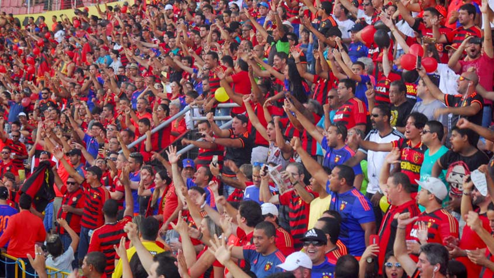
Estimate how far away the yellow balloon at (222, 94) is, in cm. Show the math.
Opposite edges: (217, 88), (225, 102)
Physical span ≈ 24.7 cm
Apparent span = √((225 - 217)² + (102 - 88)²) = 16 px
Focal length ≈ 1550 px
Distance = focal length · physical span / apparent span = 1550 · 24.7 / 16 = 2392.8 cm
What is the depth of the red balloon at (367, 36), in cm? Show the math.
Opposite edges: (368, 25), (368, 47)
Physical span ≈ 31.7 cm
Apparent span = 47 - 25 = 22 px
Distance = focal length · physical span / apparent span = 1550 · 31.7 / 22 = 2233.4 cm
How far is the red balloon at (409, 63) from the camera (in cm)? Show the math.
Opposite edges: (408, 53), (408, 70)
Physical span ≈ 19.9 cm
Apparent span = 70 - 53 = 17 px
Distance = focal length · physical span / apparent span = 1550 · 19.9 / 17 = 1814.4 cm
